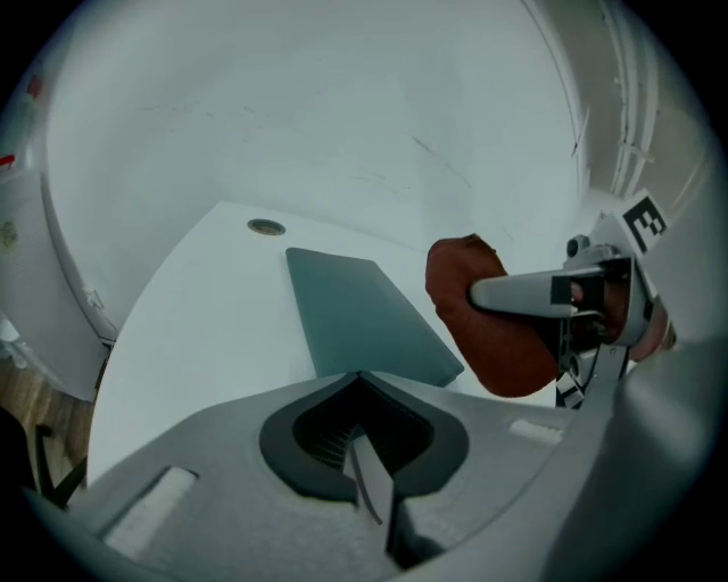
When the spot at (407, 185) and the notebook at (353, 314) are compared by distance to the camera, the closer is the notebook at (353, 314).
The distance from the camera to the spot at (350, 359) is 139 millimetres.
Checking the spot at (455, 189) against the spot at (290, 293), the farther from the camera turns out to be the spot at (455, 189).
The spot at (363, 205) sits 452 millimetres from the camera.
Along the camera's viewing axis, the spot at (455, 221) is 612 millimetres out.
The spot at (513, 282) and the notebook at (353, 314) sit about 141 millimetres from each other.
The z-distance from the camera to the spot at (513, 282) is 101 millimetres.
